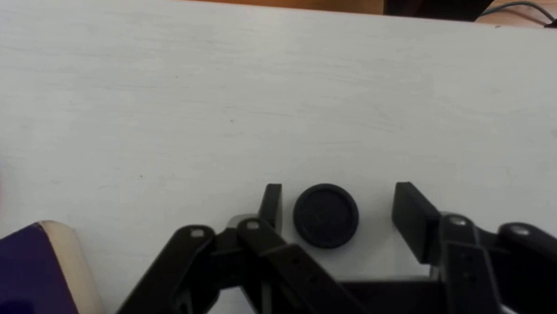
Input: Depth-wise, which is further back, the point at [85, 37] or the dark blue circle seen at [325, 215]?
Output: point at [85, 37]
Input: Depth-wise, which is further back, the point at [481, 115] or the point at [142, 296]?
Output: point at [481, 115]
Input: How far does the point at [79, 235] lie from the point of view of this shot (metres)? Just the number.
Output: 0.16
